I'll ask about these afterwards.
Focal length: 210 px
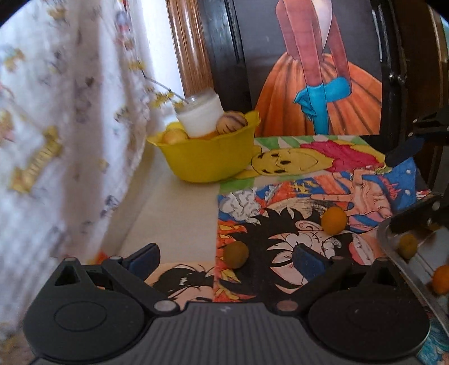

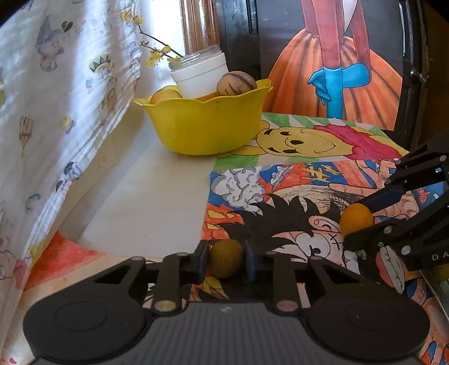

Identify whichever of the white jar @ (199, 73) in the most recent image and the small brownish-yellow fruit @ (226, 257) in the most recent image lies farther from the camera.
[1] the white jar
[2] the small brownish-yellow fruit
[1] the white jar
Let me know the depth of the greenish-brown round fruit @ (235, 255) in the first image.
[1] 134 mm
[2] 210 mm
[2] 210 mm
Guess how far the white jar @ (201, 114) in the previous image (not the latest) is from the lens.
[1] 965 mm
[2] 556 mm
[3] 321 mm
[3] 321 mm
